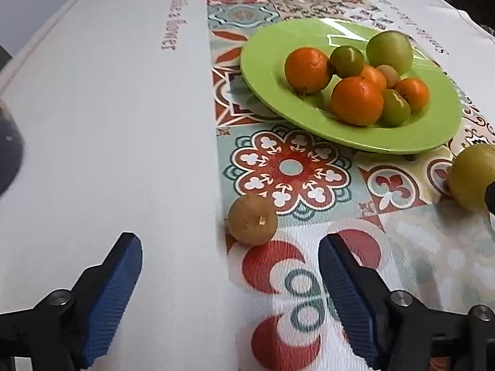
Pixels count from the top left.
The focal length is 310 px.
Q1. Estimate depth: the small brown fruit. Write numbers in words.
A1. Six inches.

Q2. The small brown fruit: how wide? Write numbers in words.
A2. One inch.

